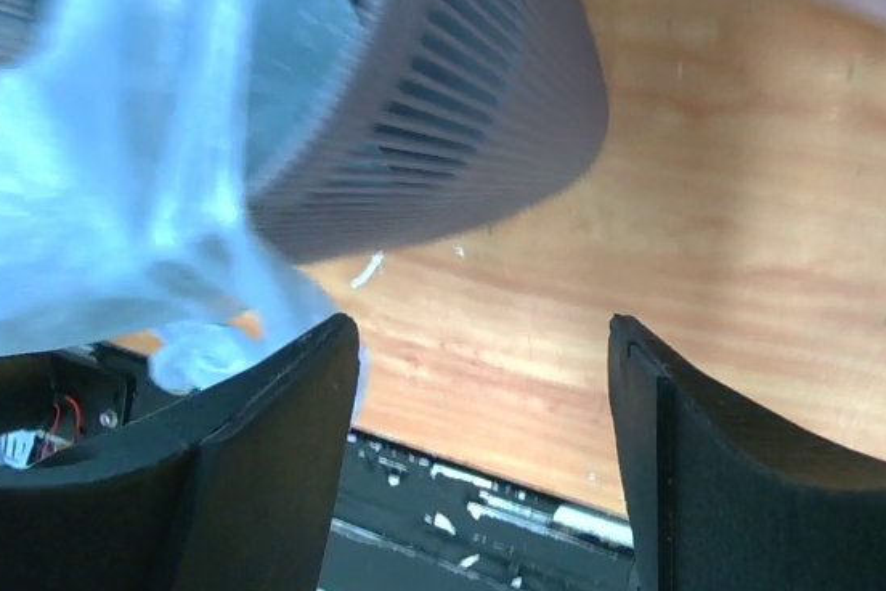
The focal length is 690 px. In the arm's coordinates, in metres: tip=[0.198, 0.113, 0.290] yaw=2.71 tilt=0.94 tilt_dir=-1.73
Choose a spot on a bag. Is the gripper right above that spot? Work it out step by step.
Bag: at (45, 228)
Where the gripper would land: (661, 285)
Gap right in the picture ≈ -0.092 m
Gap up in the picture ≈ 0.023 m
Picture right, in the arm's axes = (cos(yaw), sin(yaw)) = (cos(2.71), sin(2.71)) = (-0.908, 0.418)
Picture up, in the arm's axes = (-sin(yaw), cos(yaw)) = (-0.418, -0.908)
Move = gap right * picture right + gap up * picture up = -0.092 * (-0.908, 0.418) + 0.023 * (-0.418, -0.908) = (0.074, -0.059) m
New position = tip + move = (0.198, 0.113) + (0.074, -0.059) = (0.272, 0.054) m
Distance to move = sqrt(0.074^2 + (-0.059)^2) = 0.095 m
Lined up (within 0.02 m)? 0.095 >= 0.02, so no
